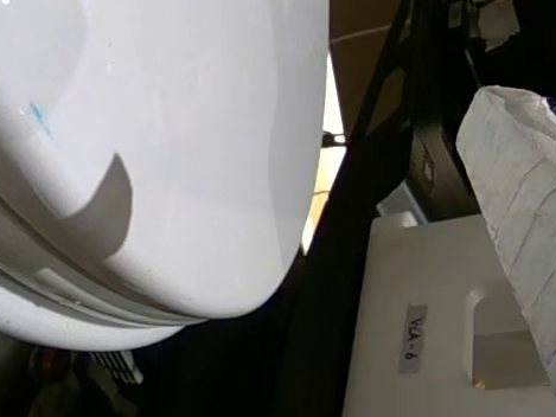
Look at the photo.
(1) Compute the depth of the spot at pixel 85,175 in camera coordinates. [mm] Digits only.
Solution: 154
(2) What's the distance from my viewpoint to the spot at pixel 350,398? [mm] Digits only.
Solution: 380
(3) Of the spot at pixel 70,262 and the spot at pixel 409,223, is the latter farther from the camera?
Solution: Yes.
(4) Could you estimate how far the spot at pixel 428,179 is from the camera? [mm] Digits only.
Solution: 502
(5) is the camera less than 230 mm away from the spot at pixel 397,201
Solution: No.
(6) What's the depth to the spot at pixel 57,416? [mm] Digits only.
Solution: 505
